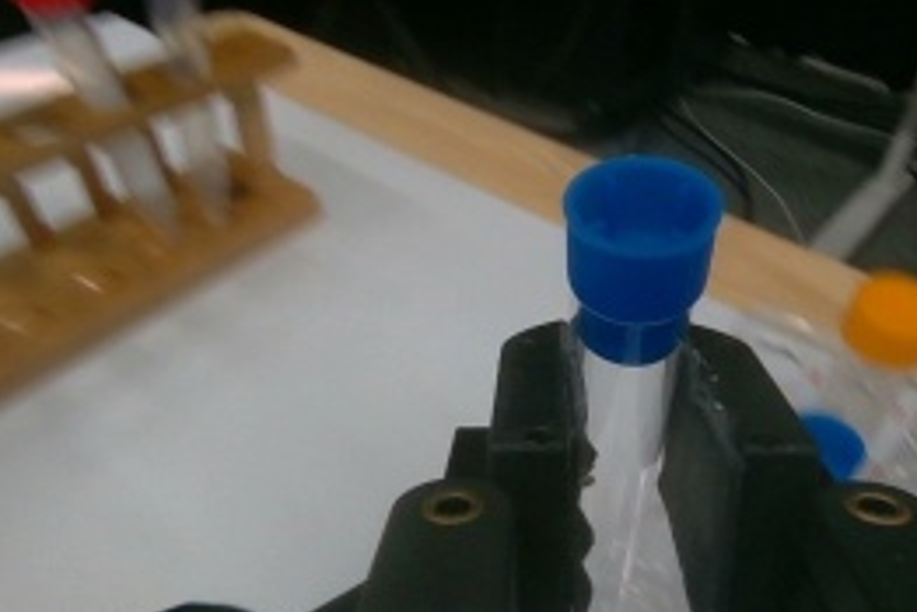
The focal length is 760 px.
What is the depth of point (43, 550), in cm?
24.0
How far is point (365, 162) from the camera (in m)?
0.416
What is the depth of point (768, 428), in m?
0.076
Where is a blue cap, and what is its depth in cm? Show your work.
Pixel: (642, 201)
Opposite edges: (568, 260), (708, 260)
Span in pixels = 708 - 568 = 140 px
Actual span ≈ 1.3 cm
Depth = focal length · actual span / span in pixels = 760 · 1.3 / 140 = 7.1 cm
